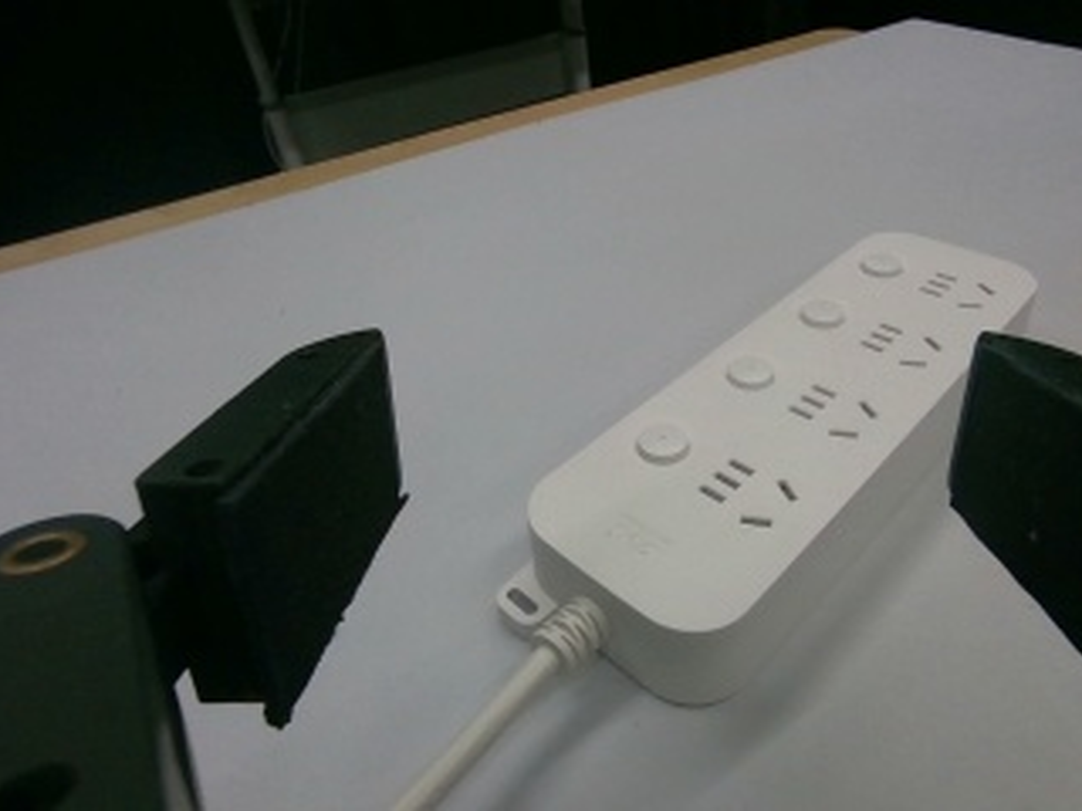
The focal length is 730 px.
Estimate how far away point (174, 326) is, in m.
0.340
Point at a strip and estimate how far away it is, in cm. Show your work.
Position in the image: (789, 447)
Edge pixels: (696, 365), (861, 548)
Apparent size = sqrt((861 - 696)^2 + (548 - 365)^2) = 246 px
Physical size: about 7.4 cm
Distance = focal length * physical size / apparent size = 730 * 7.4 / 246 = 22.0 cm
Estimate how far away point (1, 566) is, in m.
0.063
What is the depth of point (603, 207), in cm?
41.1
